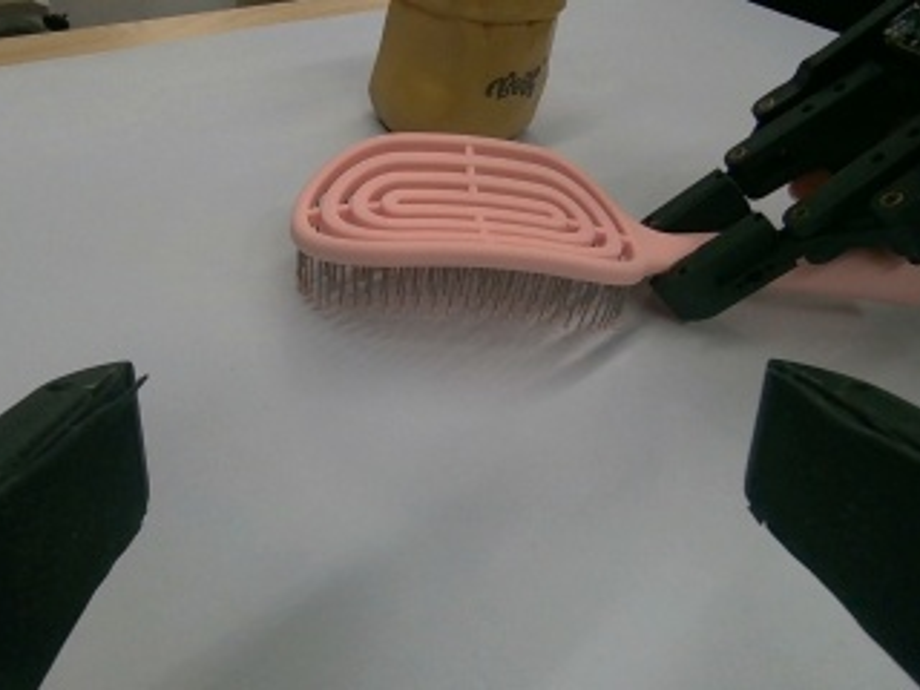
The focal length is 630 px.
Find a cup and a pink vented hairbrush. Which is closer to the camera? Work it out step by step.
Cup: pixel (461, 61), depth ≈ 26.2 cm
Pink vented hairbrush: pixel (452, 222), depth ≈ 19.9 cm
Compare the depths: 19.9 < 26.2
Answer: pink vented hairbrush
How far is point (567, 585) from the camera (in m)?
0.149
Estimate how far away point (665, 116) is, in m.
0.356
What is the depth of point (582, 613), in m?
0.144
